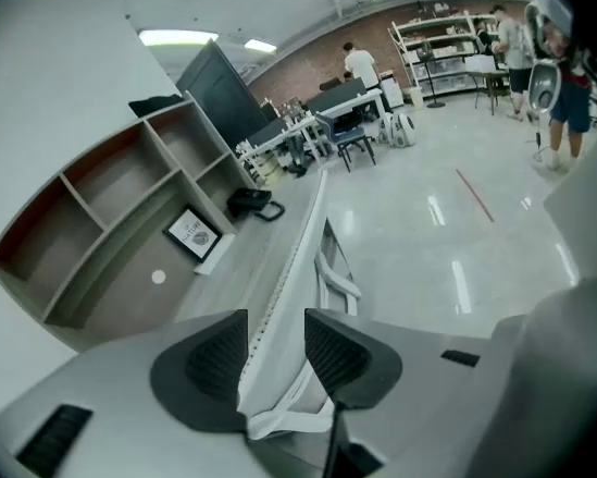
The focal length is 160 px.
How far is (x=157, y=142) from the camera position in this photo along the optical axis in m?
0.366

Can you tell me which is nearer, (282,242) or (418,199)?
(282,242)

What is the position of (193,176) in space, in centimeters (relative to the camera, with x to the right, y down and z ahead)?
(-44.6, -26.3, 58.5)

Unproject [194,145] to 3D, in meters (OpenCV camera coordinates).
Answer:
(-0.462, -0.421, 0.582)

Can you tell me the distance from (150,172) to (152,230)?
216 millimetres

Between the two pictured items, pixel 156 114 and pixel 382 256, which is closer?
pixel 156 114

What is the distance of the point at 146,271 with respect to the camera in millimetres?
417

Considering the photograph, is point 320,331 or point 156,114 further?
point 156,114

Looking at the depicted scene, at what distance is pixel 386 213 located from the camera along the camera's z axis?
4.225 ft

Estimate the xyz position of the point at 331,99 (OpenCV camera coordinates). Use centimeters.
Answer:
(46.7, -178.1, 171.1)

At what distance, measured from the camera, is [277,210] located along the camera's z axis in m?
0.612

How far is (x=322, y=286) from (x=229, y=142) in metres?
1.169

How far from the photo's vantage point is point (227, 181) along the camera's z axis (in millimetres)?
741

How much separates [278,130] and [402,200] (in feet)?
6.697

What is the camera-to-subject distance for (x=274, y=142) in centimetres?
238.9

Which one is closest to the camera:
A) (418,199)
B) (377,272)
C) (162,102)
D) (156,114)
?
(156,114)

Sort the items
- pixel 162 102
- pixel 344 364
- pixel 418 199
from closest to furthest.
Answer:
pixel 344 364 → pixel 162 102 → pixel 418 199

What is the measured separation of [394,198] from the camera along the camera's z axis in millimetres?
1351

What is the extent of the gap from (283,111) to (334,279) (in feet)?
8.558

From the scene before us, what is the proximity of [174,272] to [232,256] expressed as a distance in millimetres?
237

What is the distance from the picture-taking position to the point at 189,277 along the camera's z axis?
558mm

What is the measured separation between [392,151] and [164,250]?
2.523 metres

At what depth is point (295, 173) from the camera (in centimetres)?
280.5
